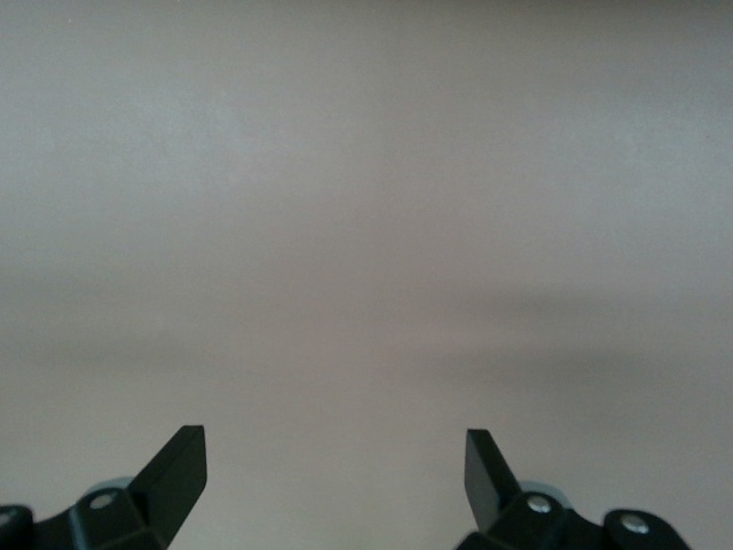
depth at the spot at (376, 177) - 54 cm
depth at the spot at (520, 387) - 58 cm
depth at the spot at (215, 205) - 55 cm
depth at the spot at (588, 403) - 58 cm
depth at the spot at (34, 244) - 56 cm
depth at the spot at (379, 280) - 56 cm
